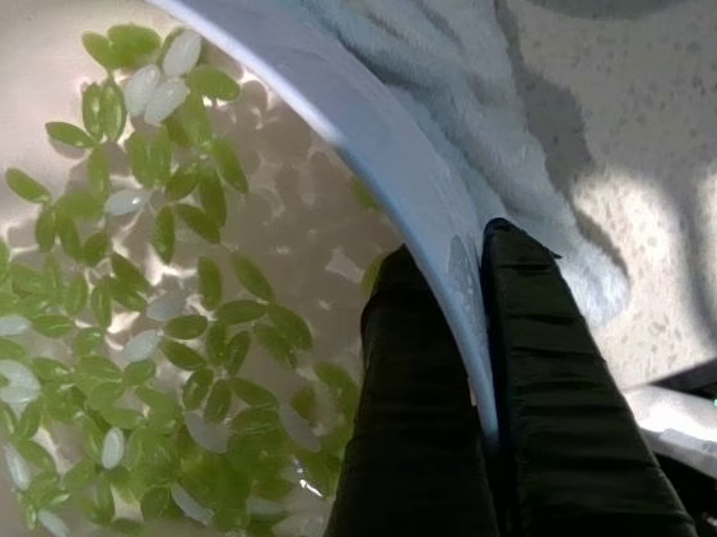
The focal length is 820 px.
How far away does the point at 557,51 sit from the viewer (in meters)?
0.274

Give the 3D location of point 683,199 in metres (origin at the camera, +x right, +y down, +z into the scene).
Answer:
(0.115, -0.024, 0.283)

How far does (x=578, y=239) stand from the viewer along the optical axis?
0.964 feet

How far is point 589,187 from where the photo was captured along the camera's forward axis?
0.291 metres

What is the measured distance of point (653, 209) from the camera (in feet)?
0.943

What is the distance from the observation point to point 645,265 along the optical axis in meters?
0.298

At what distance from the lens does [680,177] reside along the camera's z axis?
28.0 centimetres

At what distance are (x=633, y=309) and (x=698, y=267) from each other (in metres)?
0.029

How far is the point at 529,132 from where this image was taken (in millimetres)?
285

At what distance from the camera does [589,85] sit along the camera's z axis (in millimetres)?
275

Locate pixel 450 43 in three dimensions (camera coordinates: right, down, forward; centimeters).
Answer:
(3.2, -7.6, 28.1)

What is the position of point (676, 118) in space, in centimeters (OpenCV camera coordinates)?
(10.8, -5.0, 27.1)

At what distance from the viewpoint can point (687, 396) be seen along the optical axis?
103.4cm
